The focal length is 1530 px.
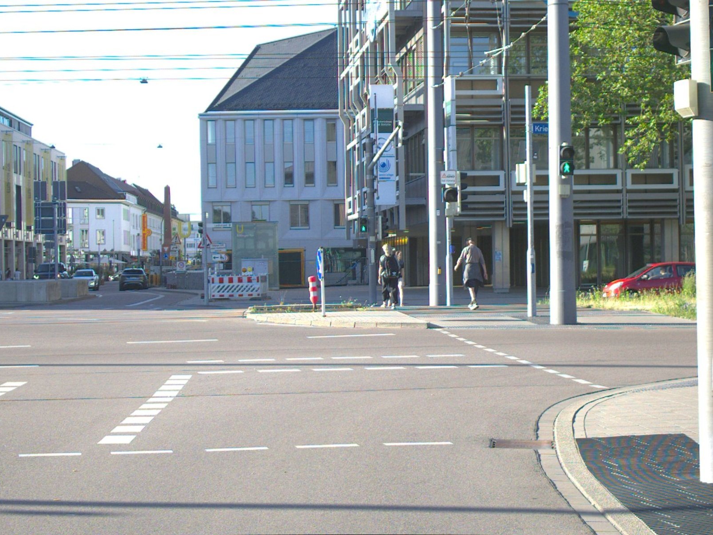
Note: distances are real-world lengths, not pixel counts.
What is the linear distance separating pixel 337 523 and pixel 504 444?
3687 mm

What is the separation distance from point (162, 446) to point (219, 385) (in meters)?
5.43

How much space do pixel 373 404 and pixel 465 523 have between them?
21.6ft

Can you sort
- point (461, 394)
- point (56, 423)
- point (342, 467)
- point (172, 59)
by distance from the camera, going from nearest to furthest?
1. point (342, 467)
2. point (56, 423)
3. point (461, 394)
4. point (172, 59)

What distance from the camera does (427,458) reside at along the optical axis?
37.2 feet

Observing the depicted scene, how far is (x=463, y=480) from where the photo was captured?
34.0 ft

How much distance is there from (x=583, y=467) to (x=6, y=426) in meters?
5.27

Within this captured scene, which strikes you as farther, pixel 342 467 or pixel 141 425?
pixel 141 425

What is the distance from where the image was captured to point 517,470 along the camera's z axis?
10684 millimetres

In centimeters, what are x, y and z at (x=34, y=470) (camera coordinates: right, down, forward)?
(-223, 139, 1059)

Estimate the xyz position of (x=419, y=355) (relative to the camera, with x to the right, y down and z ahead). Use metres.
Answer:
(0.90, 1.24, 21.83)

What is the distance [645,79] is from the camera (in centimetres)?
5755

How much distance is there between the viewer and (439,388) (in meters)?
17.0

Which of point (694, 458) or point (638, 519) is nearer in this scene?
point (638, 519)

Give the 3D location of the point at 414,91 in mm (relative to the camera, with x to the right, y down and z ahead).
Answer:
(2494, -7486, 65363)

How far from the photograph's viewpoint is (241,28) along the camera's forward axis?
1401 inches

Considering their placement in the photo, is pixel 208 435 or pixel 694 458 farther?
pixel 208 435

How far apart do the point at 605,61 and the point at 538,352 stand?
37.5 metres

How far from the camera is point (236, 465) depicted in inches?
429

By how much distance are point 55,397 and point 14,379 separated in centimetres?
248

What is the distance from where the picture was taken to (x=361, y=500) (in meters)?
9.46

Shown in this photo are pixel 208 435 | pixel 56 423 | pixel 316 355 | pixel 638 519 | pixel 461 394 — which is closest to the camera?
pixel 638 519

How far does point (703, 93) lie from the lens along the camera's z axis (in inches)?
2160
